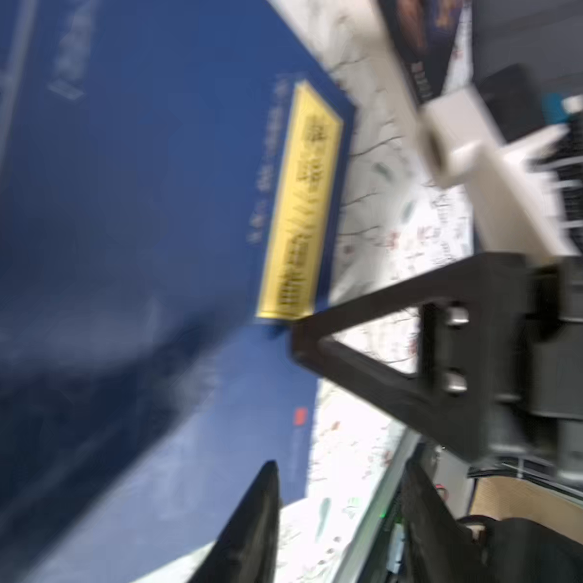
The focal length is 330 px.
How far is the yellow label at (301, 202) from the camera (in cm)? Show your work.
True size ≈ 10.0 cm
Edges: (283, 319), (319, 97)
Size in pixels = √((319 − 283)² + (319 − 97)²) = 225 px
Distance = focal length × true size ÷ size in pixels = 330 × 10.0 ÷ 225 = 14.7 cm
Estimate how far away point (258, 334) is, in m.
0.137
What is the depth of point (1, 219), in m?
0.069
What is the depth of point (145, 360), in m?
0.098
